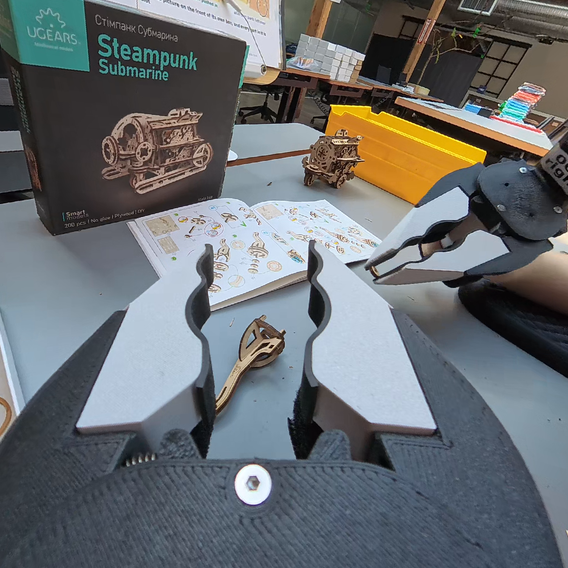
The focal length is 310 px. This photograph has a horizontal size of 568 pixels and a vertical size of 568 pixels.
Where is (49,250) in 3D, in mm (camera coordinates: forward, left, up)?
(241, 197, 29)

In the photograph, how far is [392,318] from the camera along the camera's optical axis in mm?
92

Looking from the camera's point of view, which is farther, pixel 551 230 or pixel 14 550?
pixel 551 230

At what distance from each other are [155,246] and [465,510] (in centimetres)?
28.3

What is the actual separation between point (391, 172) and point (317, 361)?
0.592 meters

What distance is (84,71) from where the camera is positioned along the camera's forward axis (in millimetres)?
199

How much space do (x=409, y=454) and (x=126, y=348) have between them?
0.226 ft

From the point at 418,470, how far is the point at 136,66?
0.965ft

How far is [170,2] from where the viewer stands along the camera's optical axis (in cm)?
31.0

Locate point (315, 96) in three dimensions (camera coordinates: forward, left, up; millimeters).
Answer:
(3590, -369, 2253)

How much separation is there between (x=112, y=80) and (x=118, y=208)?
112mm

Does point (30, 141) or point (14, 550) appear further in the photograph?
point (30, 141)

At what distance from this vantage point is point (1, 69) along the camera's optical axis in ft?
2.700

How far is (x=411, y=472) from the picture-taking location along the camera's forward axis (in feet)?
0.191

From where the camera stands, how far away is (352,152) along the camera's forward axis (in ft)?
1.698

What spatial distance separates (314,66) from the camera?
2.701 metres

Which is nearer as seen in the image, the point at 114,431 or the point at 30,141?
the point at 114,431

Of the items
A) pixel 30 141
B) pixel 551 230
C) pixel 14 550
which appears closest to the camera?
pixel 14 550

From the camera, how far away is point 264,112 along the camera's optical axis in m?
3.680

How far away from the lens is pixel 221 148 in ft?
1.109

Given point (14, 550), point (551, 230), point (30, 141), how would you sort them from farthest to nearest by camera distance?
point (551, 230) → point (30, 141) → point (14, 550)

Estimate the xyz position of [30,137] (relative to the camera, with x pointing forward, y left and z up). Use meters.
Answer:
(0.205, 0.185, 0.107)

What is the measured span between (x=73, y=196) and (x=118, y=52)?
11.8 centimetres
